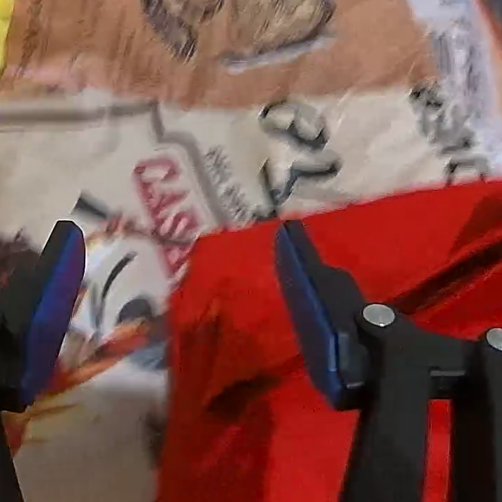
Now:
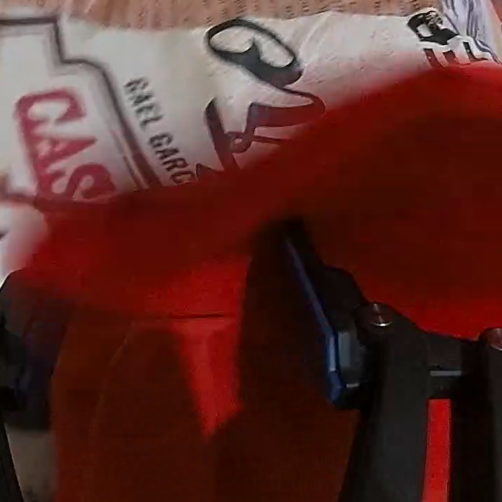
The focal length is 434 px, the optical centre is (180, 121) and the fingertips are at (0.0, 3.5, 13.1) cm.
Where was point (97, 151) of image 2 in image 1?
[190, 200]
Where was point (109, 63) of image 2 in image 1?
[195, 135]
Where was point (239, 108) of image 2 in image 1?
[282, 170]
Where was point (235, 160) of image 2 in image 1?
[278, 206]
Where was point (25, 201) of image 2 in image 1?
[146, 235]
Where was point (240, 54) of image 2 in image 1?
[284, 128]
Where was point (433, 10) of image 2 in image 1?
[431, 81]
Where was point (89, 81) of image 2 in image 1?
[181, 151]
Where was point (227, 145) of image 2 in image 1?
[273, 196]
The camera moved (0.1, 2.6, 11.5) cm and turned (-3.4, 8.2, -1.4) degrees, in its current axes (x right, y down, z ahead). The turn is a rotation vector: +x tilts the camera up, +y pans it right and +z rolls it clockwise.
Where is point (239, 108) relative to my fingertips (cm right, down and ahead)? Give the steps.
In image 1: (282, 170)
Lens distortion: small
Corrected for the turn = (282, 170) rotated by (3.4, -8.2, 1.4) degrees = (217, 145)
Shift in y = 145 - 108 = 37 px
Pixels from centre = 145 - 121 = 24 px
Depth = (focal length * move down - pixels from centre * move ahead) / shift = (434 * 2.6 - 24 * 11.5) / 37 = (1128.4 - 276) / 37 = 852.4 / 37 = 23.0 cm
Right of the camera = (x - centre x) * depth / focal length = (239 - 180) * 23.0 / 434 = 3.1 cm
Down from the camera = (y - centre y) * depth / focal length = (108 - 121) * 23.0 / 434 = -0.7 cm
From the fingertips = (right, down, depth) - fingertips = (3.1, -0.7, 23.0) - (0.0, 3.5, 13.1) = (3.1, -4.2, 9.9) cm
Between the fingers? no
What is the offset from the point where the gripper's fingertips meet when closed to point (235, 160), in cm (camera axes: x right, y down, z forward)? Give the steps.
In image 1: (278, 206)
Lens distortion: too large to triangulate
Depth by eye ≈ 22.4 cm
Right of the camera = (x - centre x) * depth / focal length = (235 - 180) * 22.4 / 434 = 2.8 cm
Down from the camera = (y - centre y) * depth / focal length = (160 - 121) * 22.4 / 434 = 2.0 cm
From the fingertips = (right, down, depth) - fingertips = (2.8, 2.0, 22.4) - (0.0, 3.5, 13.1) = (2.8, -1.5, 9.3) cm
Between the fingers? no
